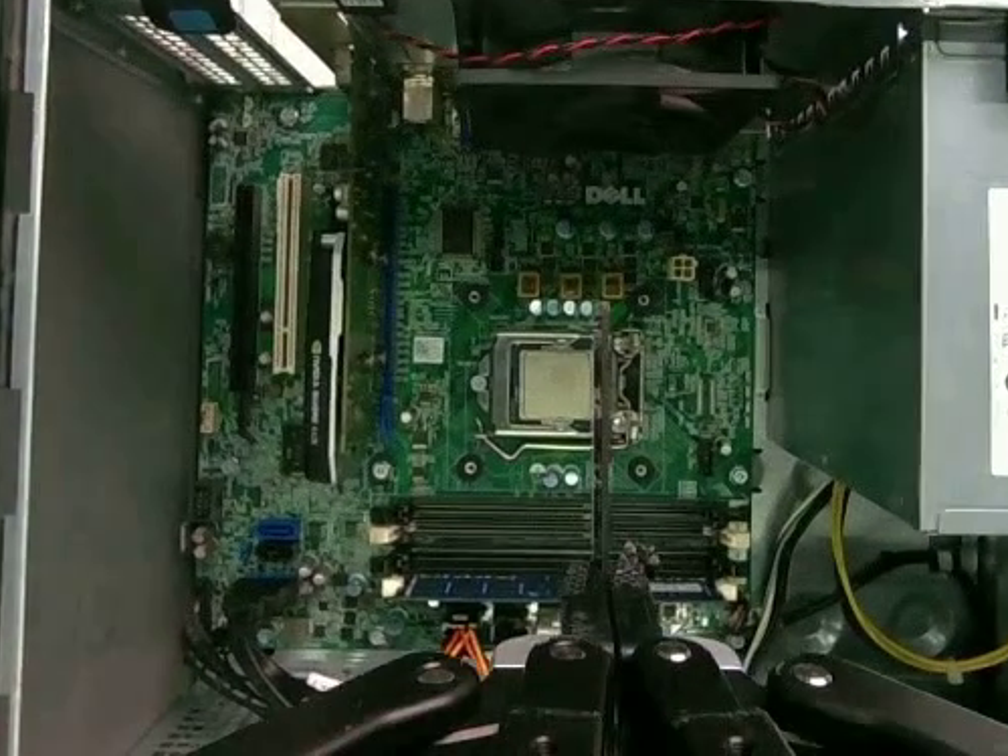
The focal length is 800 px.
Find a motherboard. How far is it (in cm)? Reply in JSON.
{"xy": [439, 312], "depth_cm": 35.4}
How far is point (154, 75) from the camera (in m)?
0.313
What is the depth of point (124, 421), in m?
0.295
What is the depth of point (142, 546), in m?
0.307
